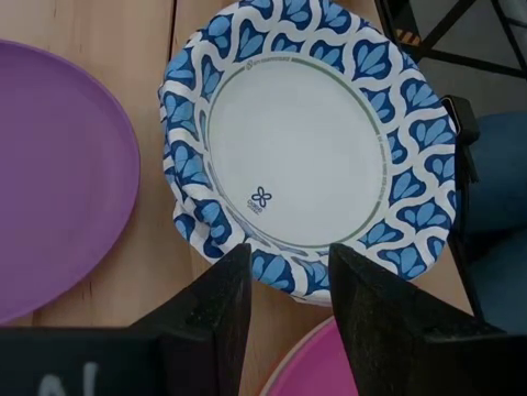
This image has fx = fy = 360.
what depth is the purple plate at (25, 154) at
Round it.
25 centimeters
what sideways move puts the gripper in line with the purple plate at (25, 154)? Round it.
left by 18 centimeters
